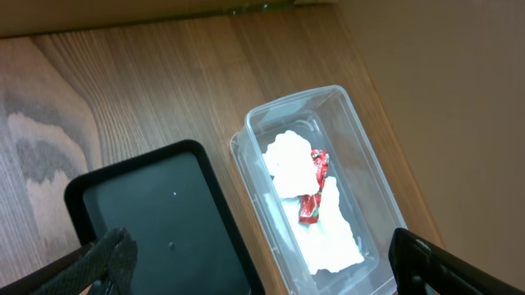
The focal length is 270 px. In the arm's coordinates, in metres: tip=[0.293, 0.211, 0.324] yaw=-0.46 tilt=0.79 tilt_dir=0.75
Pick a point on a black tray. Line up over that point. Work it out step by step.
Black tray: pixel (152, 195)
Going straight down, the gripper lands at: (186, 225)
Offset right in the image ≈ -0.053 m
Offset up in the image ≈ 0.043 m
Image right, in the arm's axes = (cos(yaw), sin(yaw)) = (cos(-0.46), sin(-0.46)) = (0.896, -0.444)
Image up, in the arm's axes = (-sin(yaw), cos(yaw)) = (0.444, 0.896)
Move = offset right × image right + offset up × image up = -0.053 × (0.896, -0.444) + 0.043 × (0.444, 0.896) = (-0.028, 0.062) m
Goal = tip + move = (0.293, 0.211) + (-0.028, 0.062) = (0.265, 0.273) m
Distance to move = √((-0.028)² + 0.062²) = 0.068 m
Lined up to begin with (within 0.02 m)? 0.068 ≥ 0.02, so no
